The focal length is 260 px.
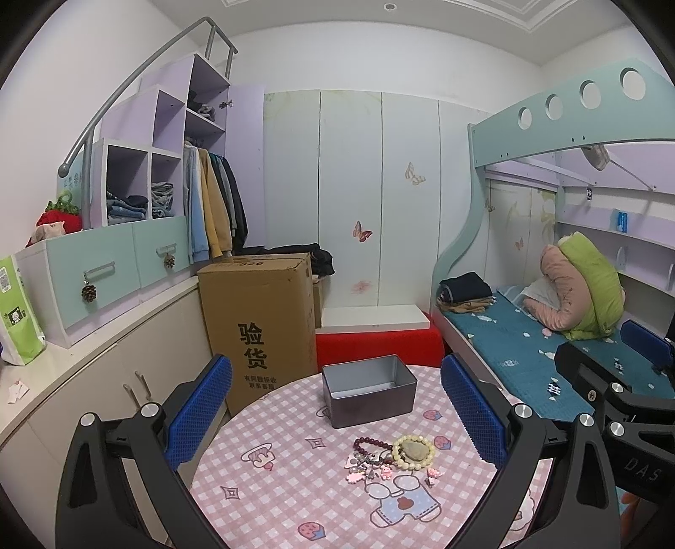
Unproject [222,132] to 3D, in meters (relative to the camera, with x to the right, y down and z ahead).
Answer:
(-0.752, -0.972, 1.359)

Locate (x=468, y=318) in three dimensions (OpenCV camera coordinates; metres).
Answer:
(0.775, 0.211, 1.416)

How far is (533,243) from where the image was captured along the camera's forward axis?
5.383 feet

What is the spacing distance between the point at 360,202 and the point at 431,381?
52.47 inches

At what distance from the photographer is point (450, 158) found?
4.966 feet

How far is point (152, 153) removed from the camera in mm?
745

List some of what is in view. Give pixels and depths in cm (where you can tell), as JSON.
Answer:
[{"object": "dark red bead bracelet", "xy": [372, 442]}, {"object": "red stool", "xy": [378, 346], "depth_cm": 146.7}, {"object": "round pink-checked table", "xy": [273, 497], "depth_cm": 24.6}, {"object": "open empty grey tin box", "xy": [368, 391]}, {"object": "cream bead bracelet", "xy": [414, 451]}, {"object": "tall cardboard box", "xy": [258, 321], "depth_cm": 102.0}]

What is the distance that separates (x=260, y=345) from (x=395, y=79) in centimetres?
184.5

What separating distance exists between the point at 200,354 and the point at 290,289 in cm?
50.6

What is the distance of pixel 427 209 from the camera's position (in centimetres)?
161.7

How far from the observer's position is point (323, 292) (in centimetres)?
176.4

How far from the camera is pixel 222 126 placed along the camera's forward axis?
1.346m

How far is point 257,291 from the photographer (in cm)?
97.9

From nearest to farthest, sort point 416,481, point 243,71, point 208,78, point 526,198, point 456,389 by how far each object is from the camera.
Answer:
point 456,389
point 416,481
point 208,78
point 243,71
point 526,198

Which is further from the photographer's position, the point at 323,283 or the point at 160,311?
the point at 323,283

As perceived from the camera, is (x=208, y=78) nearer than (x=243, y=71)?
Yes

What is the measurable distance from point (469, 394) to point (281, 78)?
1.979 meters

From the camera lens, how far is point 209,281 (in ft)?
3.196
